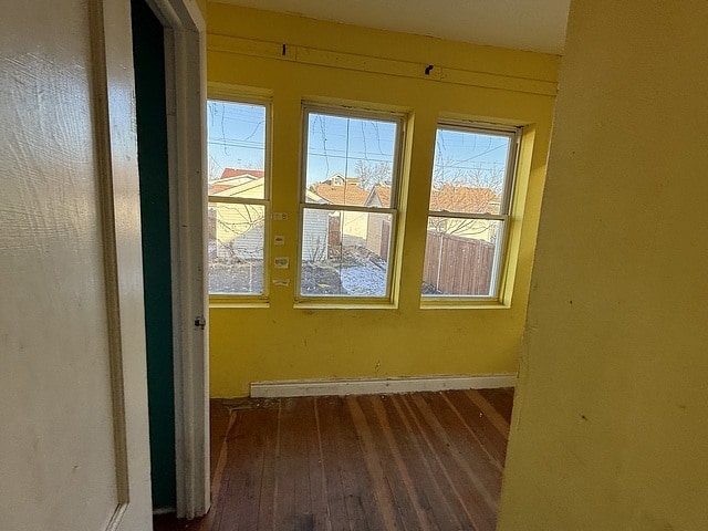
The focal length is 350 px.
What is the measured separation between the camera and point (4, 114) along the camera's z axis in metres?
0.32

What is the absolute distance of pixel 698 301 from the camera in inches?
20.5

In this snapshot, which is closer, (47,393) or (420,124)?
(47,393)

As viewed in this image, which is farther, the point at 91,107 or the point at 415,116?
the point at 415,116

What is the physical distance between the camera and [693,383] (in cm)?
52

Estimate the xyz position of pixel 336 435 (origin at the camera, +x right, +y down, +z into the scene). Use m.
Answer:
(-0.11, 1.04, 2.18)

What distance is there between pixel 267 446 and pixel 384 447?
684 millimetres

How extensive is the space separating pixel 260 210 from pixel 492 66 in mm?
1824

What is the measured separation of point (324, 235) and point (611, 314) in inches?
78.1

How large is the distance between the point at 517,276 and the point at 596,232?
2.18 metres

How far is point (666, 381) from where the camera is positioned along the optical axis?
22.0 inches

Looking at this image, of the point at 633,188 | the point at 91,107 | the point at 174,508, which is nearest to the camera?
the point at 91,107

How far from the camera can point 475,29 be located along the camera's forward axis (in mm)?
2131

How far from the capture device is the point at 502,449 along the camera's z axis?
2.15 meters

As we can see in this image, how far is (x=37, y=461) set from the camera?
0.37m

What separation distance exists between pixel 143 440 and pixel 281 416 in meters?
1.80

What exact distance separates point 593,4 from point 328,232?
6.32ft

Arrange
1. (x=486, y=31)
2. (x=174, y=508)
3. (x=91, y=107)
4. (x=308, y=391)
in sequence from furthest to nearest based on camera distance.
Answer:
(x=308, y=391) > (x=486, y=31) > (x=174, y=508) > (x=91, y=107)

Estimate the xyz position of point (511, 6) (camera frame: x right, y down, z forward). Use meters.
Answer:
(0.83, -1.37, 1.88)

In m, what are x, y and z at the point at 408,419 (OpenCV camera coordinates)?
(0.37, 1.04, 2.38)

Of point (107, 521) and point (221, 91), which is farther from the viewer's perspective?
point (221, 91)

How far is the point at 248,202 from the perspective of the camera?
2.33 meters

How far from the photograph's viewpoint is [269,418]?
90.5 inches
